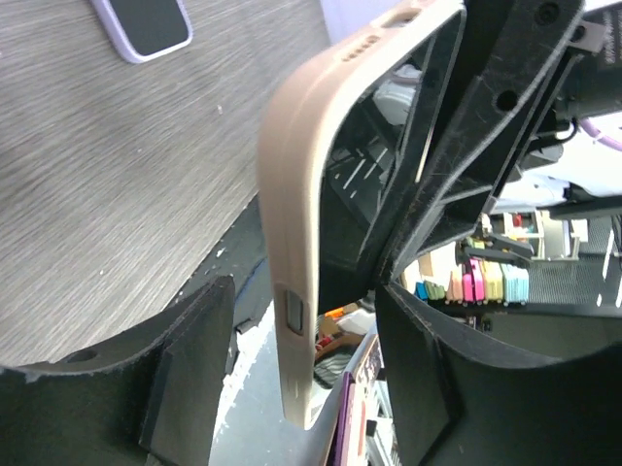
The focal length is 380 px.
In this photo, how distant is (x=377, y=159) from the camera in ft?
0.47

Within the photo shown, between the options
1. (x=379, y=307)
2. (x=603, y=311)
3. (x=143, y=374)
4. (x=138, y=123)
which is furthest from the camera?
(x=603, y=311)

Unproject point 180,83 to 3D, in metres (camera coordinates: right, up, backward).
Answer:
(-0.111, 0.128, -0.318)

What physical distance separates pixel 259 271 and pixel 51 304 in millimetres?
213

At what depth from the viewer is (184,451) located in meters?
0.09

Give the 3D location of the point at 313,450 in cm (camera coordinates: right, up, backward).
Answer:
(0.2, -29.0, -50.9)

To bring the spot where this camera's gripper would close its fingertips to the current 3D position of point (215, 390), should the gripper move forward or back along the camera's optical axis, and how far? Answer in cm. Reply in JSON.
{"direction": "back", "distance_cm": 3.6}

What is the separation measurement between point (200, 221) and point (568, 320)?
5.16 meters

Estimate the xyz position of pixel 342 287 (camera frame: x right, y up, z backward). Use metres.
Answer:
(0.011, -0.019, -0.136)

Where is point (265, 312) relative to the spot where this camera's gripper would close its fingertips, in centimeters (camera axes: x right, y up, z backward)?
(-4.8, -6.7, -27.2)

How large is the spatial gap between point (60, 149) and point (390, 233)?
0.679 ft

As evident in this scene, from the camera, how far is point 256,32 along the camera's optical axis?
42.5cm

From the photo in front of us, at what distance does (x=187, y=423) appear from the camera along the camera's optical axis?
0.09 m

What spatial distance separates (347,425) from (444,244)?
17.70 inches

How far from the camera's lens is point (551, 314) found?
4.41 meters

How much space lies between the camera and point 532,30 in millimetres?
138

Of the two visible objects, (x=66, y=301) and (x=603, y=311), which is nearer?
(x=66, y=301)

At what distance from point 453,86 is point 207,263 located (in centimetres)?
25.7

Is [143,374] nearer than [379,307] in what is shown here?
Yes

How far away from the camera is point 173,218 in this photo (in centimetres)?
30.7

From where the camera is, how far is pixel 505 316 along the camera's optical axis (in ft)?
15.08

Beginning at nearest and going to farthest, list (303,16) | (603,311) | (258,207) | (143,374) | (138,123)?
(143,374)
(138,123)
(258,207)
(303,16)
(603,311)

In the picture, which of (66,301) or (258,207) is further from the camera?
(258,207)

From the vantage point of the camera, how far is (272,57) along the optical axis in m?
0.46

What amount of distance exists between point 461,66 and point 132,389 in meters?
0.16

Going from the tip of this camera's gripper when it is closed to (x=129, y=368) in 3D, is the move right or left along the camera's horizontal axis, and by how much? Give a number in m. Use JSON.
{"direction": "left", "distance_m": 0.025}

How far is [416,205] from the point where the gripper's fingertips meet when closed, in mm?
52
